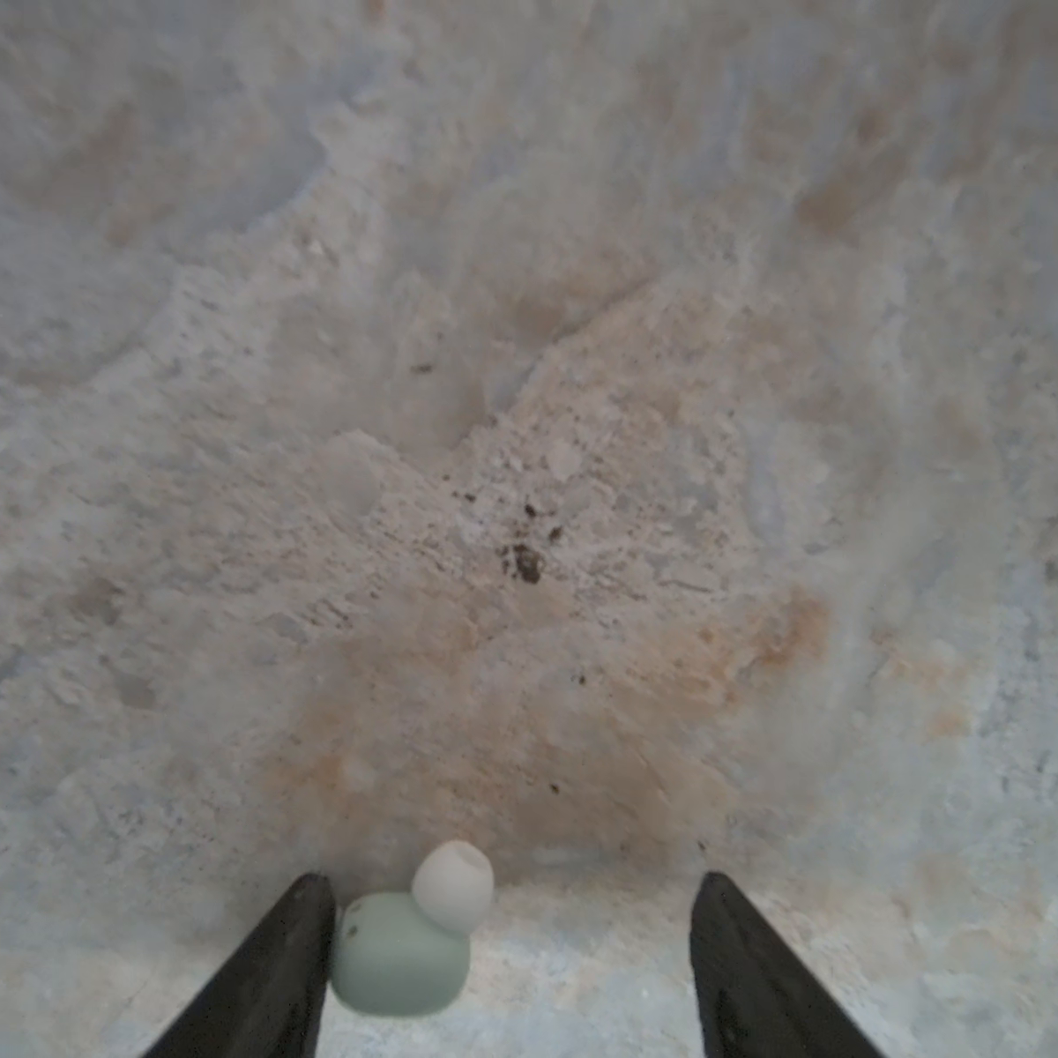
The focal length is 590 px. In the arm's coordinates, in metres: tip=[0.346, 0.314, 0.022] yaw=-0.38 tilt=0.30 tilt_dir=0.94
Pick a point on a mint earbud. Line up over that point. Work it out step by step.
Mint earbud: at (400, 953)
Where the gripper would land: (493, 910)
Offset right in the picture ≈ -0.015 m
Offset up in the picture ≈ -0.003 m
Picture right, in the arm's axes = (cos(yaw), sin(yaw)) = (cos(-0.38), sin(-0.38)) = (0.929, -0.371)
Picture up, in the arm's axes = (-sin(yaw), cos(yaw)) = (0.371, 0.929)
Move = offset right × picture right + offset up × picture up = -0.015 × (0.929, -0.371) + (-0.003) × (0.371, 0.929) = (-0.015, 0.003) m
Target = tip + move = (0.346, 0.314) + (-0.015, 0.003) = (0.331, 0.317) m
Length of the move = √((-0.015)² + 0.003²) = 0.015 m
Lined up before the move (within 0.02 m)? 0.015 < 0.02, so yes
